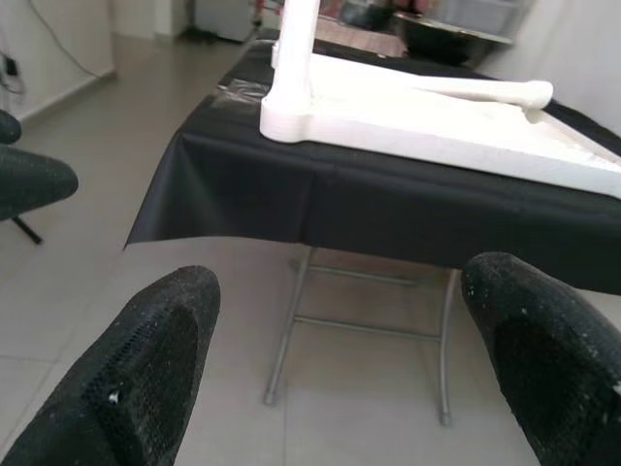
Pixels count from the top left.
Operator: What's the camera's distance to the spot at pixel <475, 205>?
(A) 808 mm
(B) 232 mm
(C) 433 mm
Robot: (C) 433 mm
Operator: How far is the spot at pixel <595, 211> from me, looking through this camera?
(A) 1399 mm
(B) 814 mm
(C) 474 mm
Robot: (C) 474 mm
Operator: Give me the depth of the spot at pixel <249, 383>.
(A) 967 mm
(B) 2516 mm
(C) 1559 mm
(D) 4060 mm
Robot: (A) 967 mm
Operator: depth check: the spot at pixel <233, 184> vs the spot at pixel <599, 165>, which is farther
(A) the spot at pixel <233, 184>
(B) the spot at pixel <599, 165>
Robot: (B) the spot at pixel <599, 165>
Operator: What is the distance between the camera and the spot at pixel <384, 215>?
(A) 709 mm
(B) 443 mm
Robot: (B) 443 mm
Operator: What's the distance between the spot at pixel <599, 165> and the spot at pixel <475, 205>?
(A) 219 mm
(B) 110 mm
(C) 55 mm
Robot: (A) 219 mm
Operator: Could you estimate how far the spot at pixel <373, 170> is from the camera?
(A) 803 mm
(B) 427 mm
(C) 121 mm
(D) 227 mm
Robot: (B) 427 mm
